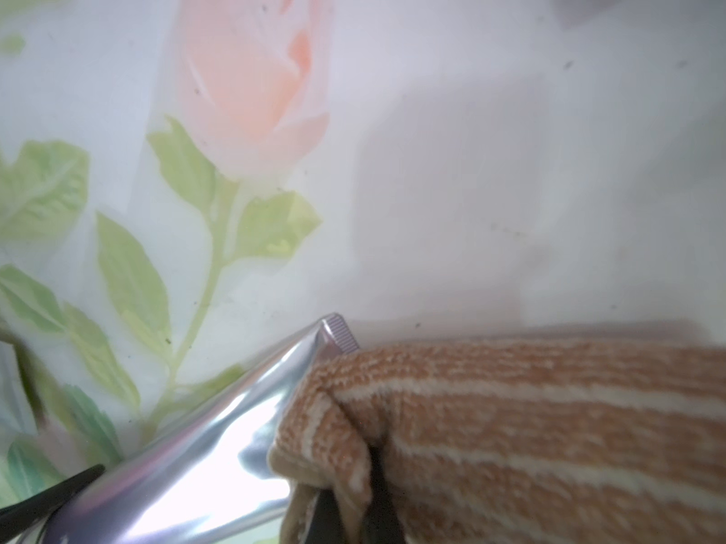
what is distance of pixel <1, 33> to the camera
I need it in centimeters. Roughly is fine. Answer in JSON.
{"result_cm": 9}

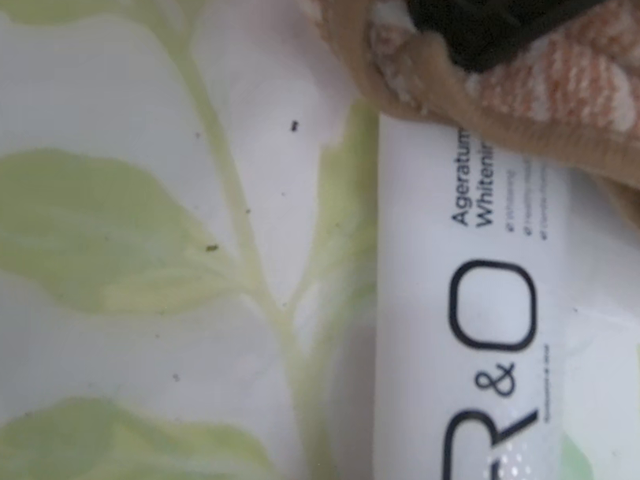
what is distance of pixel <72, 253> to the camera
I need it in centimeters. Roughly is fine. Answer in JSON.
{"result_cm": 11}

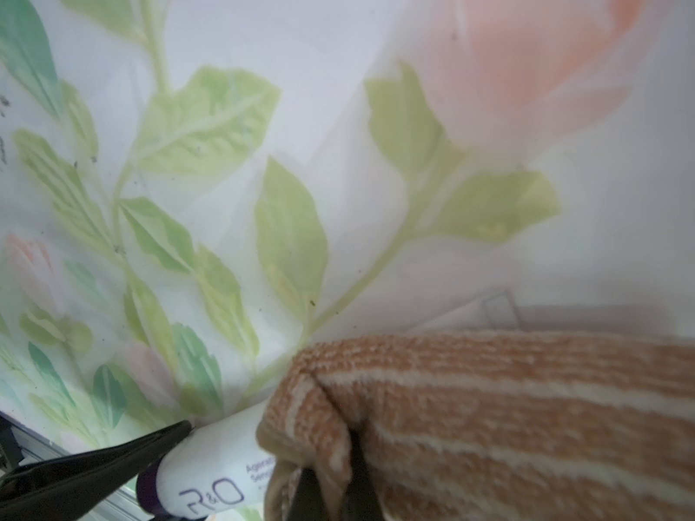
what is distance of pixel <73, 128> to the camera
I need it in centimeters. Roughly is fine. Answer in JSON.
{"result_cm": 11}

